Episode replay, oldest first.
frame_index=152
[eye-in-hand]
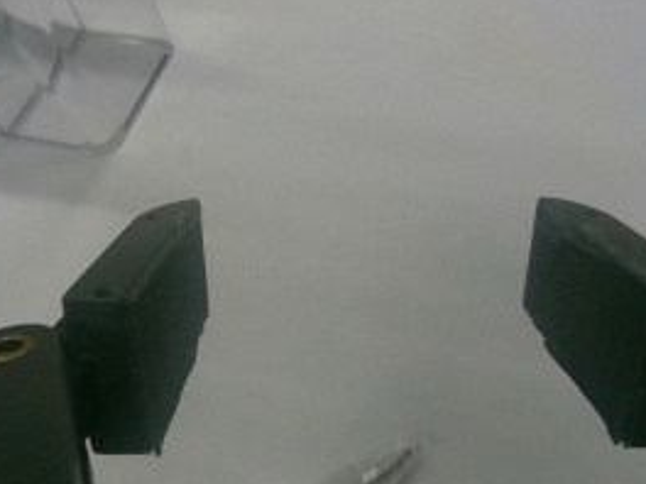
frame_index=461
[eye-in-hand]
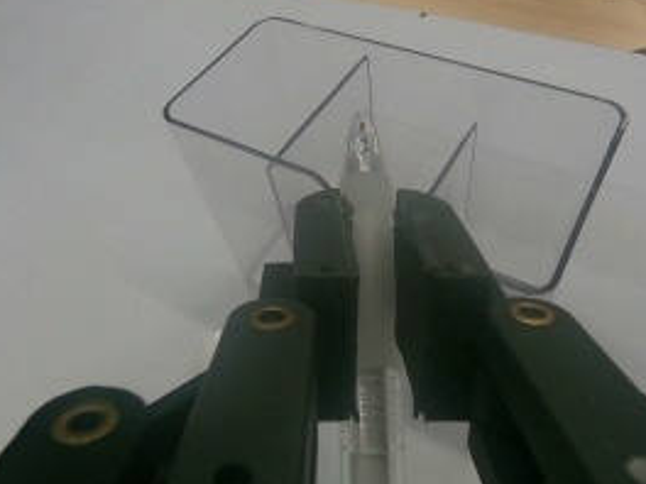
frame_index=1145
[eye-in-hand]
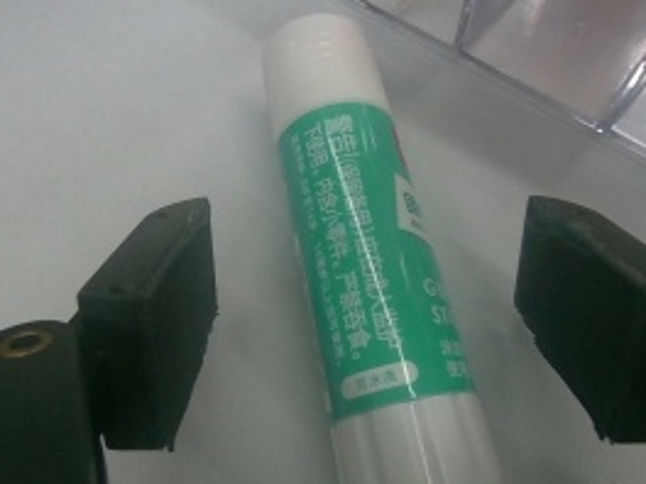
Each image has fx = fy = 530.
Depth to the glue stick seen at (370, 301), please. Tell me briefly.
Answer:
The glue stick seen at (370, 301) sits about 3.4 inches away.
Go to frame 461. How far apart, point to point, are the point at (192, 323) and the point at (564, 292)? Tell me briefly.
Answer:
About 6.4 inches, straight-line.
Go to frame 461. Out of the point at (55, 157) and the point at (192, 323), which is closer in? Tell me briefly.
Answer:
The nearer one is the point at (192, 323).
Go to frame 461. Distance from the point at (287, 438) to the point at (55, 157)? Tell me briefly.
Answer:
They're about 12.5 inches apart.
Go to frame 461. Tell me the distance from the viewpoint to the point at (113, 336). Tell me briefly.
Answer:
I'd say 9.5 inches.
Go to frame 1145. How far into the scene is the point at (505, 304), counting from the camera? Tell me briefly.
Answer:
Close to 4.3 inches.
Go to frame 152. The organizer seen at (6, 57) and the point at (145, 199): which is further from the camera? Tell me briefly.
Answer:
It would be the point at (145, 199).
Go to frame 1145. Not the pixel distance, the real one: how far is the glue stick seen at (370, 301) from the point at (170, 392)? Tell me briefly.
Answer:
That's roughly 1.3 inches.
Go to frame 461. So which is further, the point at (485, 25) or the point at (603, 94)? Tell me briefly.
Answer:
The point at (485, 25), by depth.
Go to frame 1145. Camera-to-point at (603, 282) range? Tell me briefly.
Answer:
That's 2.9 inches.
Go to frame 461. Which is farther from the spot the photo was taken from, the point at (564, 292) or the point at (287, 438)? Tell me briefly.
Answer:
The point at (564, 292) lies farther out.
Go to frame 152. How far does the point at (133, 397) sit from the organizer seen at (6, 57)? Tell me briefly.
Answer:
5.0 inches or so.
